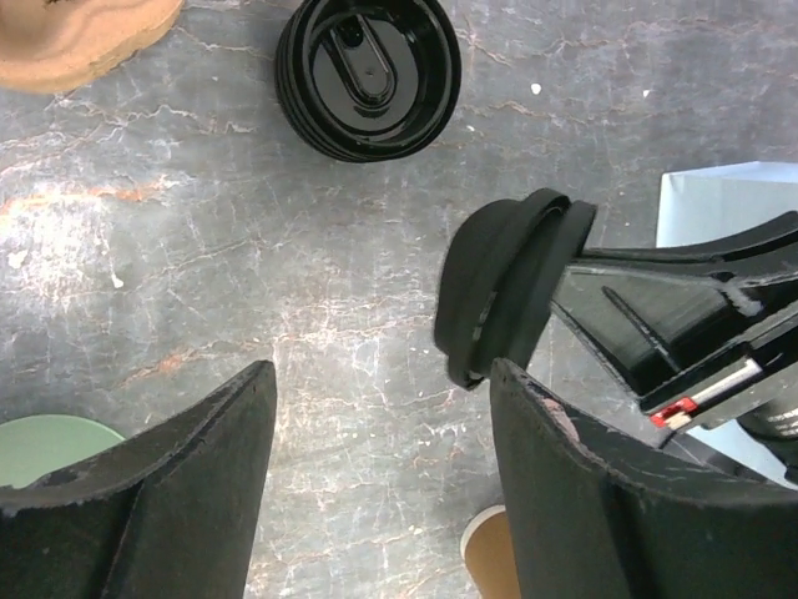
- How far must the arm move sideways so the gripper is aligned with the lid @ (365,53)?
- Left 0.8 centimeters
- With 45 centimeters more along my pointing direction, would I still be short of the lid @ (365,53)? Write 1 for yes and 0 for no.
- 0
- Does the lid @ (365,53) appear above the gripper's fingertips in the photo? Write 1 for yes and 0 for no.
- 1
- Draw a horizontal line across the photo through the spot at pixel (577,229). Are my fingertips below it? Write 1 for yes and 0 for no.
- 1
